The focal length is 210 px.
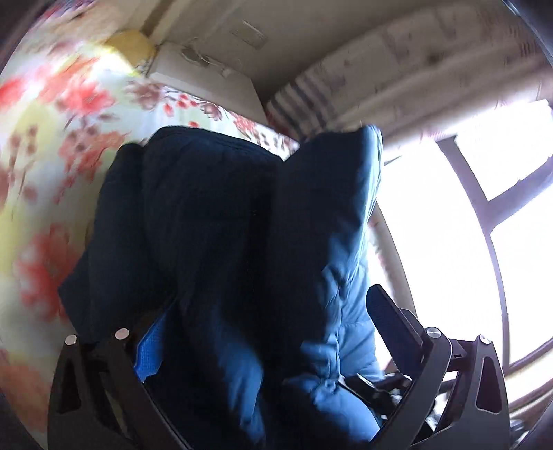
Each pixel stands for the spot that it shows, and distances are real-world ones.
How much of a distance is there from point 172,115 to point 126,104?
3.00 inches

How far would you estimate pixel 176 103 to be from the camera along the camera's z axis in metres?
0.265

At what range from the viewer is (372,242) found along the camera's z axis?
2.186ft

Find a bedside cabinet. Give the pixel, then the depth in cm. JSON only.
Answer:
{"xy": [204, 80], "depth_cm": 62.0}

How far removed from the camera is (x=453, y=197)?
54.1 centimetres

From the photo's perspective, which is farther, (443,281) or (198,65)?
(198,65)

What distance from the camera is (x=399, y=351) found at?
6.8 cm

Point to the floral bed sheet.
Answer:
(44, 145)

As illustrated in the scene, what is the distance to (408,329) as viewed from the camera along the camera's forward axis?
0.066 meters

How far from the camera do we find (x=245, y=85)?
0.838 m

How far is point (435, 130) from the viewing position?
0.492 m

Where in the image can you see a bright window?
(466,242)

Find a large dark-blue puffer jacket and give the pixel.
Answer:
[214,242]

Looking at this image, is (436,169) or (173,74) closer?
(173,74)

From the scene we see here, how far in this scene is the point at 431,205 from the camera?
59.6 cm

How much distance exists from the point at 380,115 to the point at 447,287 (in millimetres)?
641

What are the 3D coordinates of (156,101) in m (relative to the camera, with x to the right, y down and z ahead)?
(-0.180, -0.190, 0.236)

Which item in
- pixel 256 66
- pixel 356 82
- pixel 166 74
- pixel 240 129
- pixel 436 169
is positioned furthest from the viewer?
pixel 256 66

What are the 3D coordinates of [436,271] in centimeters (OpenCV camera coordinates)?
(52.9, 14.0, 55.7)

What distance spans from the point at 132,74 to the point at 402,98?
810 mm

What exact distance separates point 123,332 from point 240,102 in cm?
86.5
